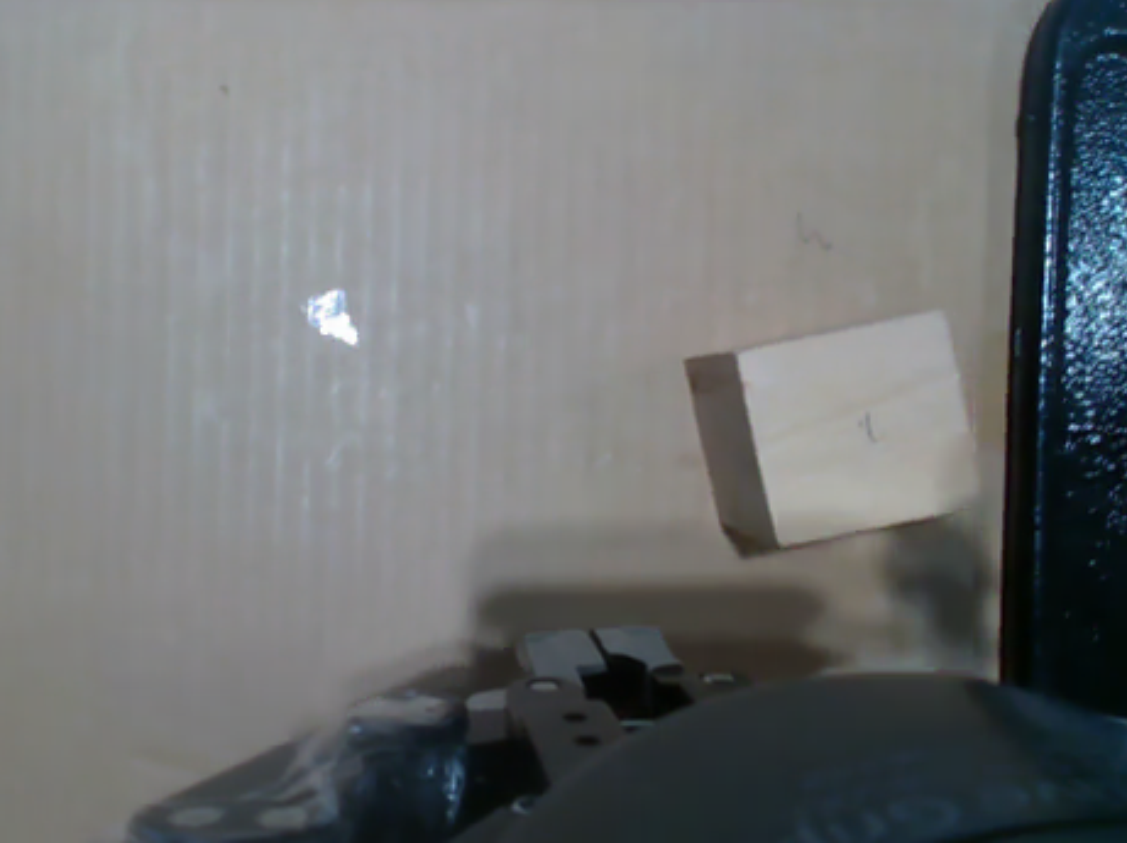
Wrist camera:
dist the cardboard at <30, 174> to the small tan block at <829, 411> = 0.225m
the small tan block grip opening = 0.064m
